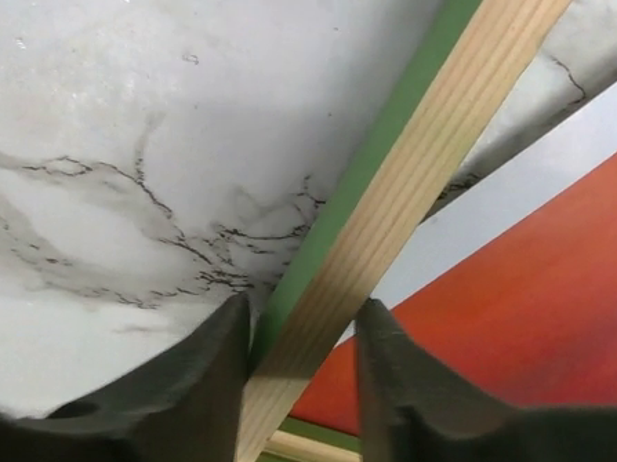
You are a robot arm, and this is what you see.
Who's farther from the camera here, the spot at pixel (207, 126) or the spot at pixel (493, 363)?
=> the spot at pixel (493, 363)
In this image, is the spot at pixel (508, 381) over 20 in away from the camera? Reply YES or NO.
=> NO
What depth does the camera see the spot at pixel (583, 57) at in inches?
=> about 4.9 in
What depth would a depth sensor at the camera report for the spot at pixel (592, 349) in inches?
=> about 6.6 in
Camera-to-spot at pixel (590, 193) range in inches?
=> about 5.5 in
